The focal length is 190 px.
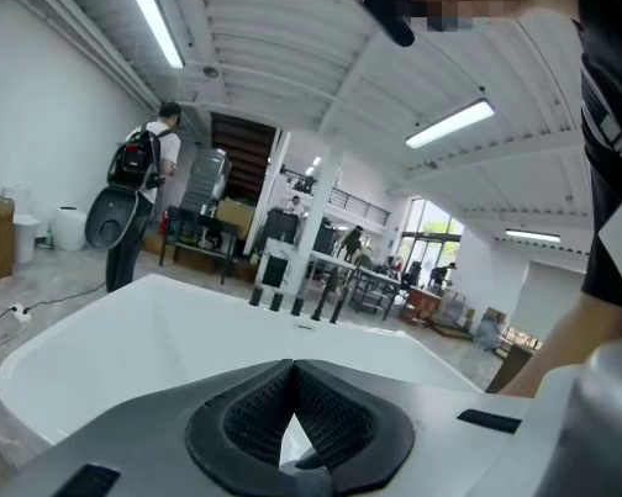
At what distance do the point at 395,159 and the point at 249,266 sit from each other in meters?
3.227

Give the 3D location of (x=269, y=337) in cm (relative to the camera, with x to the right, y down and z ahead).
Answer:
(-17.2, 37.9, 72.4)

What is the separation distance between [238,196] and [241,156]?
1108 millimetres

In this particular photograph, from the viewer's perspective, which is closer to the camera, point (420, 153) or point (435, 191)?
point (420, 153)

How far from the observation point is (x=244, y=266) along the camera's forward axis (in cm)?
282.6

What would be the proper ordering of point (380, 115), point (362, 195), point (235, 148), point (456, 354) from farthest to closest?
point (362, 195) > point (235, 148) > point (456, 354) > point (380, 115)

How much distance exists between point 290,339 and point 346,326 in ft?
0.982

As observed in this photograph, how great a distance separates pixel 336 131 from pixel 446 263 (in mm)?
5297

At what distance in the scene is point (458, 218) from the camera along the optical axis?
388.1 cm

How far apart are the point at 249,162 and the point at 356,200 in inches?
126.54

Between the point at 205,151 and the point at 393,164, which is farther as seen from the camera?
the point at 393,164

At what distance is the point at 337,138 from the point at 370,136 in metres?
0.549

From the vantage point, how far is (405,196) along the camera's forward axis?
574.8 centimetres

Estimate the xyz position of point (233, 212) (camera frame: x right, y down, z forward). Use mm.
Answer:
(-1204, -587, 2790)

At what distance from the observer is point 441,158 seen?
2624mm

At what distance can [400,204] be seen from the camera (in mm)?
5755

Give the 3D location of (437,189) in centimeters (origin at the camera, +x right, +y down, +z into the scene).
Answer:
(268.1, -129.4, 359.3)

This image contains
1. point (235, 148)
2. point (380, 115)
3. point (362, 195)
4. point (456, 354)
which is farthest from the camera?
point (362, 195)

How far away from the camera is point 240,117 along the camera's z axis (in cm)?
279.5

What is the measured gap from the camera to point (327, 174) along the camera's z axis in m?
3.062

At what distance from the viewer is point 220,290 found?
2134mm

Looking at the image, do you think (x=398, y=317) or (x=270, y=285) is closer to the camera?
(x=270, y=285)

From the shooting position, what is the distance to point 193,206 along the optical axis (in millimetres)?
2780
